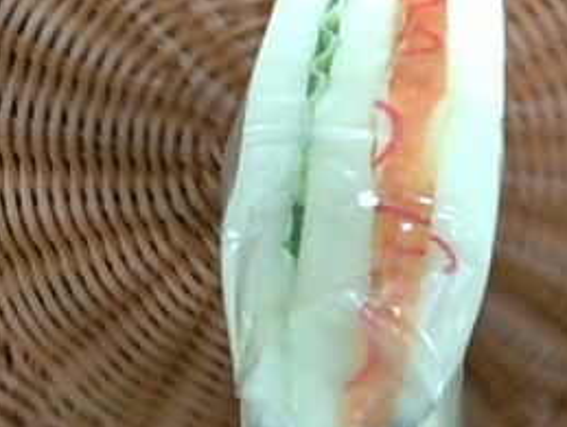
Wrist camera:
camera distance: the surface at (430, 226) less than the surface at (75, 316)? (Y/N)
Y

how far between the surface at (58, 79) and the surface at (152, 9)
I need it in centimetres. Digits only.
3.4

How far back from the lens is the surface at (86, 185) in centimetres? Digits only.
25.6

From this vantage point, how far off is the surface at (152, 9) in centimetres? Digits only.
24.3

